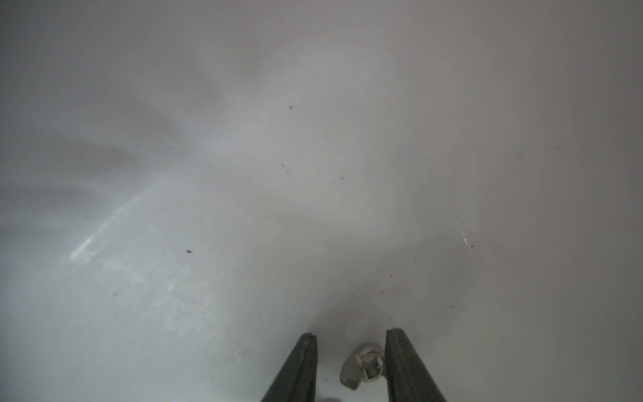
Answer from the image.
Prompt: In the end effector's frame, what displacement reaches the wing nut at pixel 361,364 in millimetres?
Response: 10 mm to the right; 16 mm down; 1 mm back

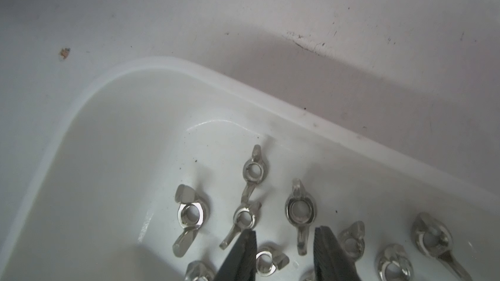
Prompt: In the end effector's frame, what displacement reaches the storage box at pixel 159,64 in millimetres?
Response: 51 mm to the left; 69 mm up; 24 mm forward

